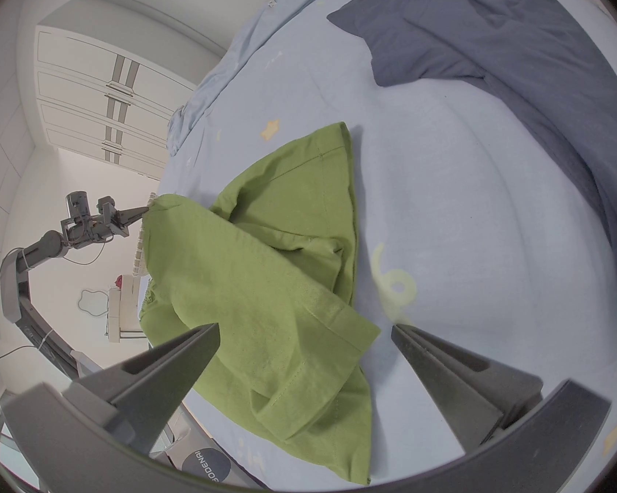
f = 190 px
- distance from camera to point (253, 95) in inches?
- 11.3 inches
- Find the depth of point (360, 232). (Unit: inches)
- 4.5 inches
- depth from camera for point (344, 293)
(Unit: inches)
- 4.3 inches
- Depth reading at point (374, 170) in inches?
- 4.5 inches
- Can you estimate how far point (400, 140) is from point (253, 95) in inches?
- 12.9 inches
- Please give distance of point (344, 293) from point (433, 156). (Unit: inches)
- 3.8 inches
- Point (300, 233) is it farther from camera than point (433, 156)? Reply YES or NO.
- YES
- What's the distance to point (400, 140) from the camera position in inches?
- 4.2 inches
